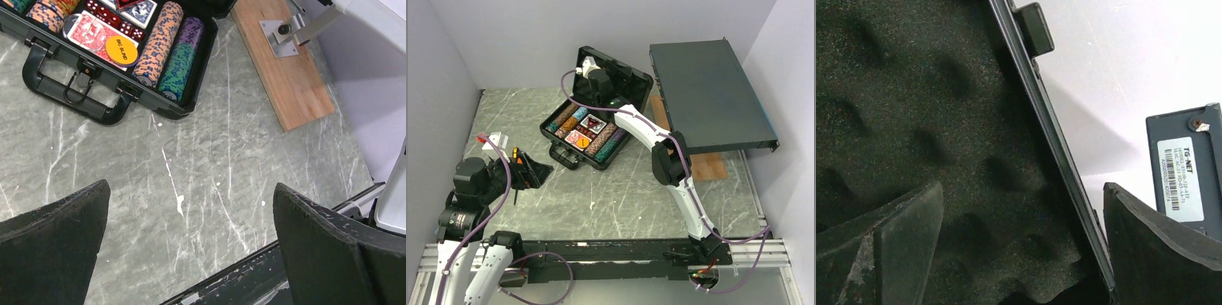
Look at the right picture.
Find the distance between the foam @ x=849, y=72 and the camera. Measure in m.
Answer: 0.142 m
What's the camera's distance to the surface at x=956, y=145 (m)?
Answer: 0.157 m
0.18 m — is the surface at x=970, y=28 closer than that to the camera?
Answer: Yes
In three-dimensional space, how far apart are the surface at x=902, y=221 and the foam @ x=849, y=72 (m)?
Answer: 0.073 m
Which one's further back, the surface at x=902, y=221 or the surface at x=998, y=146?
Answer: The surface at x=998, y=146
